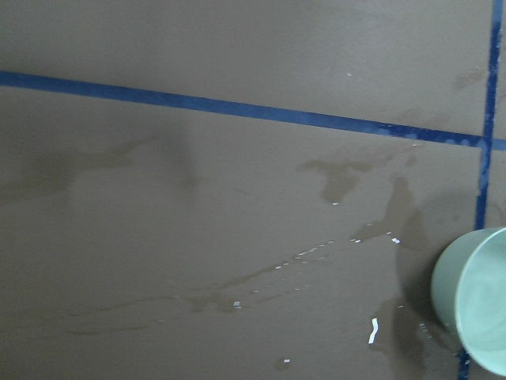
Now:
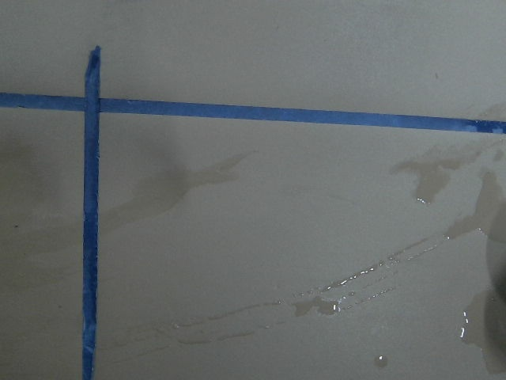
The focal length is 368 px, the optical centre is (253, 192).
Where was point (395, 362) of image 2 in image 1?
[296, 365]
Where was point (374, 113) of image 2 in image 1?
[283, 110]
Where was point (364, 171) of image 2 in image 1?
[270, 167]
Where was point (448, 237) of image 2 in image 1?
[356, 241]
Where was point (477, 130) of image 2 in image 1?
[390, 134]
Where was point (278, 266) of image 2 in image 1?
[176, 259]
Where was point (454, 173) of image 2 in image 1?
[364, 175]
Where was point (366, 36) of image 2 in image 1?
[278, 33]
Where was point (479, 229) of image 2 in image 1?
[389, 234]
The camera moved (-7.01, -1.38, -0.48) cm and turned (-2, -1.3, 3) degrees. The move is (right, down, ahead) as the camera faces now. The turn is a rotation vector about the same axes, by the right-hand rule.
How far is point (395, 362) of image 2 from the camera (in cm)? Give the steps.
Match in image 1: (296, 365)
Lens distortion: small
Corrected for the turn = (296, 365) rotated by (2, 1.3, -3) degrees = (312, 347)
Shift in x = 312 - 395 = -83 px
Pixels from centre = 312 - 253 = 59 px
Depth = (focal length * move right - pixels from centre * move ahead) / shift = (368 * (-7.01) - 59 * (-0.48)) / (-83) = (-2579.68 - (-28.32)) / (-83) = -2551.36 / (-83) = 30.7 cm
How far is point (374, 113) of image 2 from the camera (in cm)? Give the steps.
Match in image 1: (283, 110)
Lens distortion: small
Corrected for the turn = (283, 110) rotated by (2, 1.3, -3) degrees = (287, 95)
Shift in x = 287 - 374 = -87 px
Pixels from centre = 287 - 253 = 34 px
Depth = (focal length * move right - pixels from centre * move ahead) / shift = (368 * (-7.01) - 34 * (-0.48)) / (-87) = (-2579.68 - (-16.32)) / (-87) = -2563.36 / (-87) = 29.5 cm
